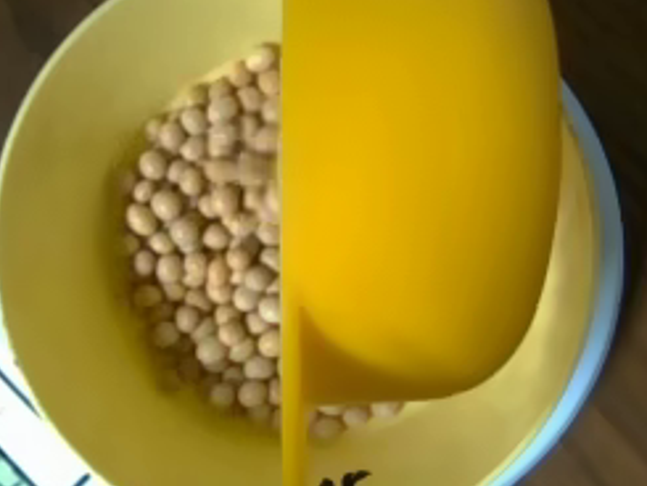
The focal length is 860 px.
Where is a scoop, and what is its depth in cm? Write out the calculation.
Position in the image: (421, 72)
Edges: (282, 282), (541, 284)
Apparent span = sqrt((541 - 282)^2 + (284 - 282)^2) = 259 px
True span ≈ 3.0 cm
Depth = focal length * true span / apparent span = 860 * 3.0 / 259 = 10.0 cm
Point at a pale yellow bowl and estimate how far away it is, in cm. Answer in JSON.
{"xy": [180, 455], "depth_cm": 19.0}
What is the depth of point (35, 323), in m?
0.181
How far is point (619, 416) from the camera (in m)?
0.239
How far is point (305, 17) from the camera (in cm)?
9.0
